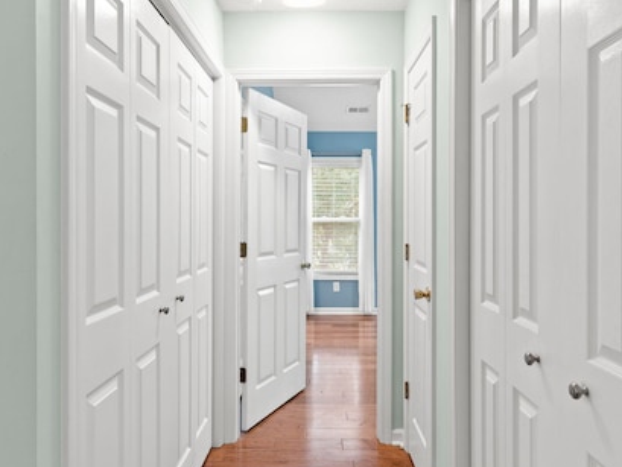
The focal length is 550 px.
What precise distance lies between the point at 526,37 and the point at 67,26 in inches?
42.5

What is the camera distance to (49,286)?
1.16m

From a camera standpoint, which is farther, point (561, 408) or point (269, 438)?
point (269, 438)

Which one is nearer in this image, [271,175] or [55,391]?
[55,391]

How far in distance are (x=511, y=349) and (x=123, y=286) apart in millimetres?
1108

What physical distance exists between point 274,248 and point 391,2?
1599 mm

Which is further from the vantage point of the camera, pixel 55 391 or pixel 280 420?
pixel 280 420

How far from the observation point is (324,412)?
11.6 ft

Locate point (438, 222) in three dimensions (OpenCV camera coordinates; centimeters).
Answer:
(52, -4, 223)

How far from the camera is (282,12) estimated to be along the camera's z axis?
10.0 feet

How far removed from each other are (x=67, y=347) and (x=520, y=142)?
118 cm

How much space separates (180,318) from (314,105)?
4.53 m

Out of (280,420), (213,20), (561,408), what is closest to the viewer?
(561,408)

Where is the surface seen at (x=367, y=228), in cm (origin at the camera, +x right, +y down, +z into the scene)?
(73, -6, 715)

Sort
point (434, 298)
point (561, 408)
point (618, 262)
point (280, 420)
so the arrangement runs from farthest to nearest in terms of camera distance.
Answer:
point (280, 420) → point (434, 298) → point (561, 408) → point (618, 262)

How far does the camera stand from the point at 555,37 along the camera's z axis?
1163mm

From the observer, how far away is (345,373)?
14.7 feet

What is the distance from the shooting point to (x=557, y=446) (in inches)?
46.2

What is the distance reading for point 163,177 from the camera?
2.02 metres

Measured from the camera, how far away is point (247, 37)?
121 inches

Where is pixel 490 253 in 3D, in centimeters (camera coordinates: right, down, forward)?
(54, 6, 165)

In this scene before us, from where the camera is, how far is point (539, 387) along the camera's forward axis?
4.22 feet

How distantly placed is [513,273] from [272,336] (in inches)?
89.1
